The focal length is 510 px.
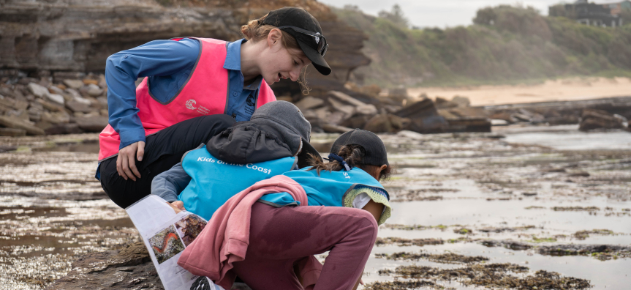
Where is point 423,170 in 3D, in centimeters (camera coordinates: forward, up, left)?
(931, -46, -197)

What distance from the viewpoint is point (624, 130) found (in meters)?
20.2

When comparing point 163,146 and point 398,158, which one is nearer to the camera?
point 163,146

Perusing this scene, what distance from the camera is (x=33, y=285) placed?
270 cm

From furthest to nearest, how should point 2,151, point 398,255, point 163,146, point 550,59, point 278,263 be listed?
point 550,59
point 2,151
point 398,255
point 163,146
point 278,263

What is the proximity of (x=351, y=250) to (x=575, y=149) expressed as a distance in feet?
44.1

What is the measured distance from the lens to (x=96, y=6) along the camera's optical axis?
17766mm

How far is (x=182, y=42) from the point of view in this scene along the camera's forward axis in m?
2.55

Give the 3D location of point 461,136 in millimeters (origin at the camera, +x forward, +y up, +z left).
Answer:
(18219, 300, -5209)

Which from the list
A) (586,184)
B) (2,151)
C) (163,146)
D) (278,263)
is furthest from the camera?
(2,151)

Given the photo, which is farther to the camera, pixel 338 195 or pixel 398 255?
pixel 398 255

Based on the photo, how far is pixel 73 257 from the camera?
324 centimetres

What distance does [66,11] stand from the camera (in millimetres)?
17328

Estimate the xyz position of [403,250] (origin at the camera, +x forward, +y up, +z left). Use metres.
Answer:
(3.74, -0.77, -0.64)

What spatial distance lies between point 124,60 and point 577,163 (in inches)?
395

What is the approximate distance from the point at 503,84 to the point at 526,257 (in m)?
48.2

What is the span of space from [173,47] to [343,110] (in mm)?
17798

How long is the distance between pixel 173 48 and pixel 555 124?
2530 centimetres

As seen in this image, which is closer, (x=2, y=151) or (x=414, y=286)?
(x=414, y=286)

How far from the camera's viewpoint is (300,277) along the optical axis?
2211 mm

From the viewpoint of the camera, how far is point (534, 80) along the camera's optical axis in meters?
50.7

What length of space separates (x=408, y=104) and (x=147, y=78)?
65.2 feet

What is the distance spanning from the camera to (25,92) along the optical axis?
15.9 metres
